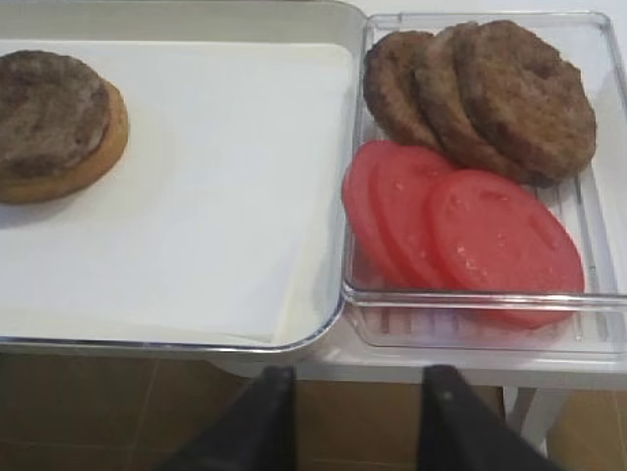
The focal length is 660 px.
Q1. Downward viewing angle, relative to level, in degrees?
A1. 50 degrees

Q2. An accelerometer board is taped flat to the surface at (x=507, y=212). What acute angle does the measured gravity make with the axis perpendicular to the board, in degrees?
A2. 26 degrees

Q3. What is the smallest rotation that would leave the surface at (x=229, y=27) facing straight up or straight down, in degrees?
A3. 76 degrees

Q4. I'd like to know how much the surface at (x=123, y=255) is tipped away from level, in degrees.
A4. 0 degrees

